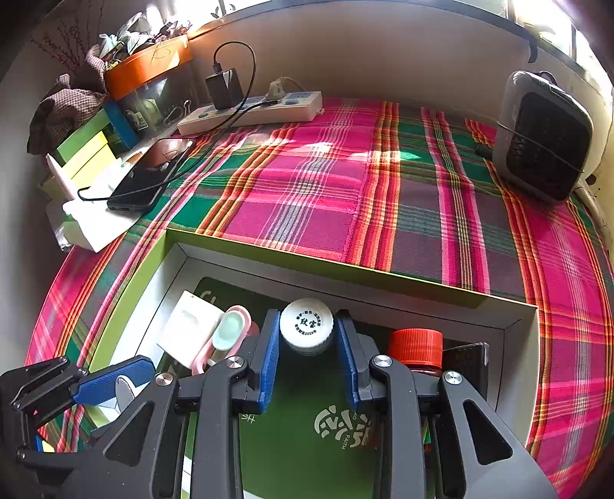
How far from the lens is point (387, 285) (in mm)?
109

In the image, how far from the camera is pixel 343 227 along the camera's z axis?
0.562 feet

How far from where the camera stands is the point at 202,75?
410 millimetres

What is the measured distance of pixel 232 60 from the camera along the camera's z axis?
0.362 metres

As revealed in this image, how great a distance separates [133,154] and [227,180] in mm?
368

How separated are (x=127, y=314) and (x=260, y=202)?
0.464 ft

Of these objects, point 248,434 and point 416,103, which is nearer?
point 248,434

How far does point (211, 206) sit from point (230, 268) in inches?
3.42

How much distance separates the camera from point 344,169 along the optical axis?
0.691 feet

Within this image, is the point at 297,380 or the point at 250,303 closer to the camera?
the point at 297,380

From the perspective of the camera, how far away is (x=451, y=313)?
0.108 m

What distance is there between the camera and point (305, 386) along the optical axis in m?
0.112

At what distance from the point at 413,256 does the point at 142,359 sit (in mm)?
184

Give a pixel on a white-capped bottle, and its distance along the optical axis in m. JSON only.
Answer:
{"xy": [306, 324], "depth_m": 0.114}

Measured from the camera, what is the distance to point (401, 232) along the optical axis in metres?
0.162

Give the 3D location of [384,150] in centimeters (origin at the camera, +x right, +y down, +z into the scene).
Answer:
(8.5, -11.5, 22.5)

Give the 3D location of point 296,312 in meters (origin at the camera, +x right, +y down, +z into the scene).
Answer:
(-0.005, 0.028, 0.118)

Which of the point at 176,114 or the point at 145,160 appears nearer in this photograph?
the point at 145,160
